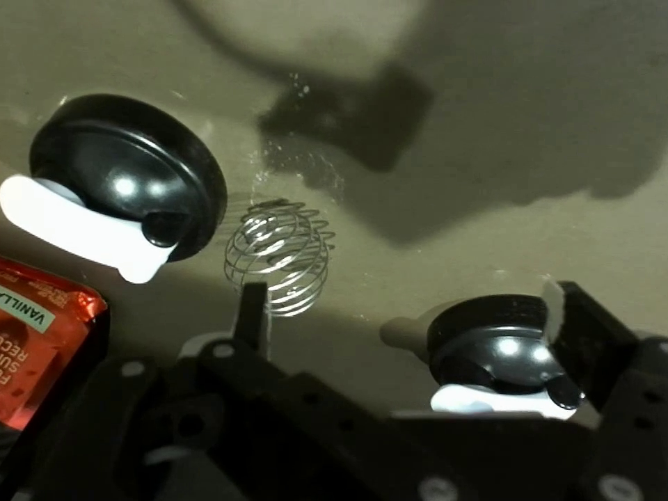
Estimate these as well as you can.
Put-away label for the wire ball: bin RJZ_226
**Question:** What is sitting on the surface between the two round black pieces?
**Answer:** A silver wire ball

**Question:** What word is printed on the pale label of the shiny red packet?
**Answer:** Vanilla

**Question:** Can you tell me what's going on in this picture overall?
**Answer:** A dark gripper reaches over a tan surface where two shiny black lid-like pieces with white tabs are lying. There is also a coiled silver wire ball, and part of a shiny red packet shows at the left edge. Dark shadows fall across the surface.

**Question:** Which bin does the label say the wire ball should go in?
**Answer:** Bin RJZ_226

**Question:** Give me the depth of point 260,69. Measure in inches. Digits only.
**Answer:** 8.4

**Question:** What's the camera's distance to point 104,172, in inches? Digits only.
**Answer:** 9.1

